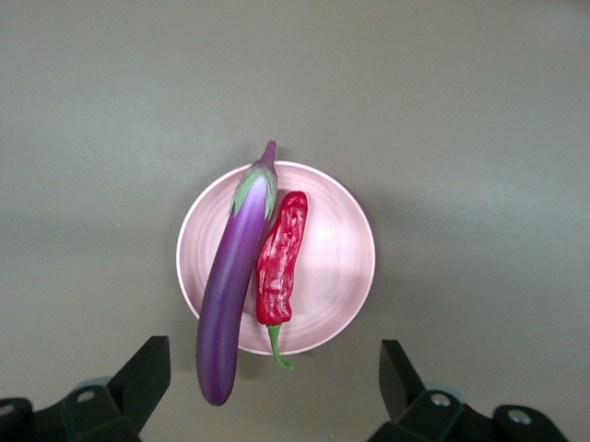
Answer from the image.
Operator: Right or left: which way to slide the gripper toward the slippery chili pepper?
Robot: Left.
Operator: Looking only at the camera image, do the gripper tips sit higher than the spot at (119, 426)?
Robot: Yes.
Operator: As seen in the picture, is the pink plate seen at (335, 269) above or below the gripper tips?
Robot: Above.
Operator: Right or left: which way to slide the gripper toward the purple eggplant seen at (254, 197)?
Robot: Left.
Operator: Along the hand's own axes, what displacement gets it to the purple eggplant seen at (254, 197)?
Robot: Left: 0.028 m, up: 0.073 m, forward: 0.161 m.
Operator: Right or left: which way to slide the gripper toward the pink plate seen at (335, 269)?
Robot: Right.
